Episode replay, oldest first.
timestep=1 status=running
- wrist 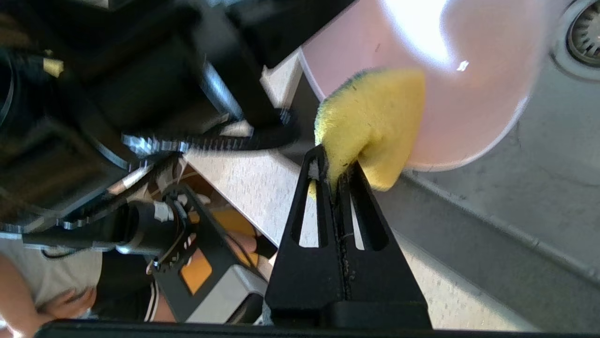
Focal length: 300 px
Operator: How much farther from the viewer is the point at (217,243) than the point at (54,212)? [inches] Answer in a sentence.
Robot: That's about 13.3 inches.
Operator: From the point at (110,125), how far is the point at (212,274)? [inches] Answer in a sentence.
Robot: The distance is about 15.5 inches.
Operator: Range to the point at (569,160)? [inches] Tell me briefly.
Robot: Roughly 14.4 inches from the viewpoint.
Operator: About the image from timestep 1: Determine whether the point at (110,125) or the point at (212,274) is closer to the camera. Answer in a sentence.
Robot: The point at (110,125) is the nearer one.
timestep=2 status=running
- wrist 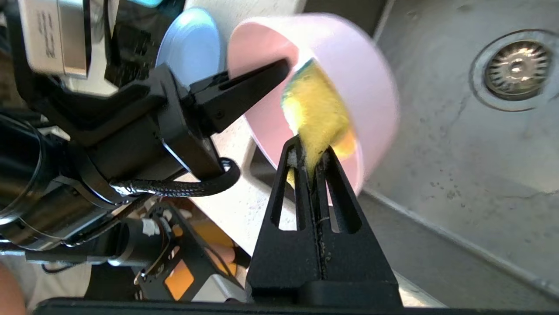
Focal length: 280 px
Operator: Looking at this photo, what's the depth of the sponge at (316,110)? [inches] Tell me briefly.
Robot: 5.1 inches, roughly.
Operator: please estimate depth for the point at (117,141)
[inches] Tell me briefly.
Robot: Roughly 7.0 inches from the viewpoint.
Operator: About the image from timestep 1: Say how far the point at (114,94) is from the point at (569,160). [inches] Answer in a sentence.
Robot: My estimate is 18.6 inches.
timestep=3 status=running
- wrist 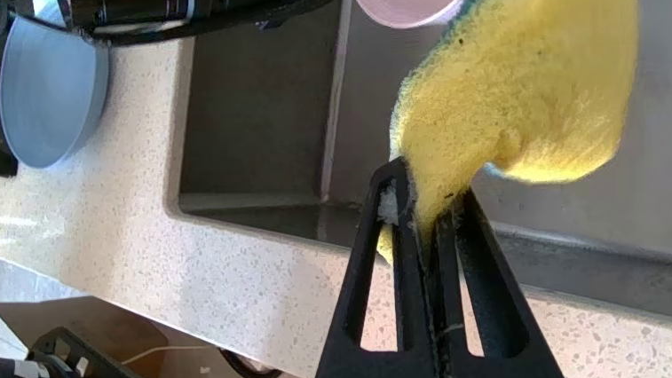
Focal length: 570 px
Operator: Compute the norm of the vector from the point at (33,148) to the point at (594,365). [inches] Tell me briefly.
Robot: Estimated: 23.5 inches.
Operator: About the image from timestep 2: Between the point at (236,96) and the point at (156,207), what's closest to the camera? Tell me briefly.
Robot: The point at (236,96), it seems.
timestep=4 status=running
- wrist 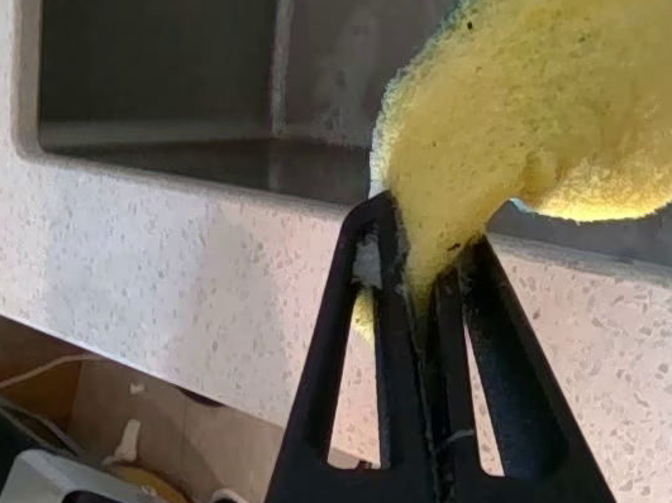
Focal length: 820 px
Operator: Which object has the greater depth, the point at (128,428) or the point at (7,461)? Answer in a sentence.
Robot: That's the point at (128,428).
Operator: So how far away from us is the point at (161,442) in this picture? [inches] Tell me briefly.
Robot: Estimated at 69.9 inches.
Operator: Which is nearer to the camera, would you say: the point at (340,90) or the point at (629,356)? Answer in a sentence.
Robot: The closer one is the point at (629,356).
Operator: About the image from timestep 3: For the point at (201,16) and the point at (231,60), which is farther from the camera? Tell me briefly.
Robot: The point at (231,60), by depth.
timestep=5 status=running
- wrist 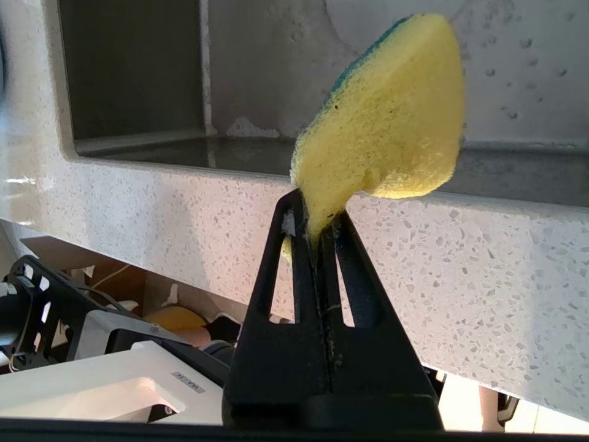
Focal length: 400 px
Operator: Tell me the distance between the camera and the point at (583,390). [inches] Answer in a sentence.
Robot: It's about 7.7 inches away.
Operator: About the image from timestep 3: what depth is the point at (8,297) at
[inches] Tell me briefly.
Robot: Depth: 100.4 inches.
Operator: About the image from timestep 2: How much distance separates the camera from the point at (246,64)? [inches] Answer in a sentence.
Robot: I'd say 7.6 inches.
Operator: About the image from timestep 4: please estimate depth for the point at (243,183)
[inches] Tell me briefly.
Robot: Depth: 16.2 inches.
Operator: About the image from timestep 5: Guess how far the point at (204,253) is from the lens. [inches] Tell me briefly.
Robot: Looks like 12.7 inches.
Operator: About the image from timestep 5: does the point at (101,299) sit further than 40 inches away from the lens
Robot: No.
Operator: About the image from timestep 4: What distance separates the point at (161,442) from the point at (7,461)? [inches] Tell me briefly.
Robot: Just about 50.8 inches.
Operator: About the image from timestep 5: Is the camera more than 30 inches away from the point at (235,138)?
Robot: No.
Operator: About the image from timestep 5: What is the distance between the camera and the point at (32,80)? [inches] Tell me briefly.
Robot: 16.8 inches or so.
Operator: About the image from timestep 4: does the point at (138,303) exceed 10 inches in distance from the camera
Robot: Yes.
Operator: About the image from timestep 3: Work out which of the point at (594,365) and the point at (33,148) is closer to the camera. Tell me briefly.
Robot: Going with the point at (594,365).
